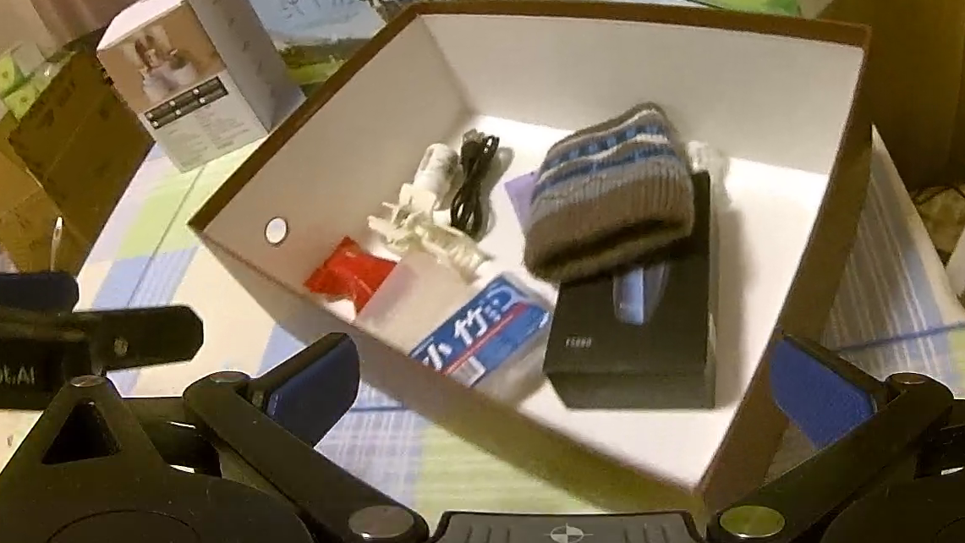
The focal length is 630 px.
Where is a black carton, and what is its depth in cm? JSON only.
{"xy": [631, 337], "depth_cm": 29.4}
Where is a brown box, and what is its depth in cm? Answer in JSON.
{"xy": [71, 154], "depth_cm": 105.8}
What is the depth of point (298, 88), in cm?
68.7
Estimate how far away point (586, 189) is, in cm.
32.8
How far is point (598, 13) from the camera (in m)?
0.387
